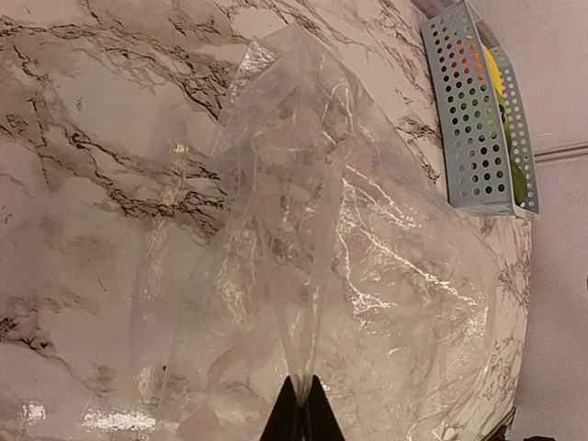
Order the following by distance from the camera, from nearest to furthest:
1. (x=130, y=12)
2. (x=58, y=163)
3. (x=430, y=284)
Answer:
(x=58, y=163) < (x=130, y=12) < (x=430, y=284)

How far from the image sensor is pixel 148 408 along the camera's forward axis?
5.25 inches

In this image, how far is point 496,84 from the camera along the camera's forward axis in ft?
1.145

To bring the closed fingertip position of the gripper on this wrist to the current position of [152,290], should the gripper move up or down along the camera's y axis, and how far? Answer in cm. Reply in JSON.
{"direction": "up", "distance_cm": 2.0}

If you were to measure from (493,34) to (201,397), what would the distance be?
0.568m

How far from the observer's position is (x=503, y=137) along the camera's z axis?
0.899 ft

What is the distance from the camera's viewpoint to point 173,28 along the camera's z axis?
0.509 feet

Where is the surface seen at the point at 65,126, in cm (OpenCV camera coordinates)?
(-11.7, -5.0, 11.9)

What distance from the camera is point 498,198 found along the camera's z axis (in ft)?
0.936

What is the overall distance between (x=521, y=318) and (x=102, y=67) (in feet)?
2.780

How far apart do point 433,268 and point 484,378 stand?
301 mm

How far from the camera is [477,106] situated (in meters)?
0.299

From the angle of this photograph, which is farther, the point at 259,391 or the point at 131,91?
the point at 259,391

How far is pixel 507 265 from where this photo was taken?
0.502 meters

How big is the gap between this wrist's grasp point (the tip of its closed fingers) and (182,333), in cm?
8.6

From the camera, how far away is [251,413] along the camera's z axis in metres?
0.170

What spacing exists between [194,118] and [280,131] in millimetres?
59

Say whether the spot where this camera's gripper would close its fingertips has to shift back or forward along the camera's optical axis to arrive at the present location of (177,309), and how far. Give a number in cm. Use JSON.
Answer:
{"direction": "forward", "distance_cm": 5.8}

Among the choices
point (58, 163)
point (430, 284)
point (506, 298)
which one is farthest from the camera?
point (506, 298)

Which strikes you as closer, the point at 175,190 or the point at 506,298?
the point at 175,190

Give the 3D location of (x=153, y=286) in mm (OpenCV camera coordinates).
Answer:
(-75, 30, 144)

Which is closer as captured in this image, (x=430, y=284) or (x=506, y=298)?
(x=430, y=284)

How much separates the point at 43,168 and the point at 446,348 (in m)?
0.408

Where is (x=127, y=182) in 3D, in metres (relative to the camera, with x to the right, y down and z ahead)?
(-0.087, -0.022, 0.139)

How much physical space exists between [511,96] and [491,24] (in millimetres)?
130

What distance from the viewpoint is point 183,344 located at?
15.1 centimetres

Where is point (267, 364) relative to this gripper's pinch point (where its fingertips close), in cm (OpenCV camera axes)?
(-2.1, 3.3, 8.8)
